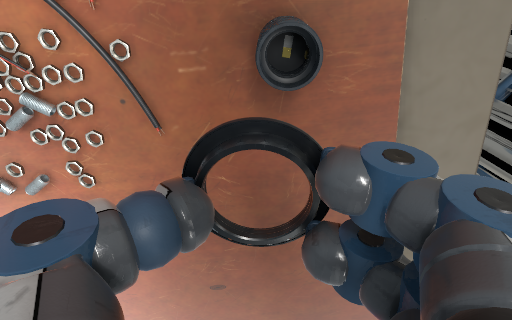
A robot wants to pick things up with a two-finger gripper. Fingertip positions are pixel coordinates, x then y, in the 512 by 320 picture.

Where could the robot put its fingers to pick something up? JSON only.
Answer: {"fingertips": [[22, 170], [54, 195]]}

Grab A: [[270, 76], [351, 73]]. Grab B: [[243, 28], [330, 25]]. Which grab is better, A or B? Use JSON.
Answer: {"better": "B", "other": "finger_hits_object"}

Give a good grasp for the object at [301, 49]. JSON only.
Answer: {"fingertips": [[243, 67], [331, 30]]}

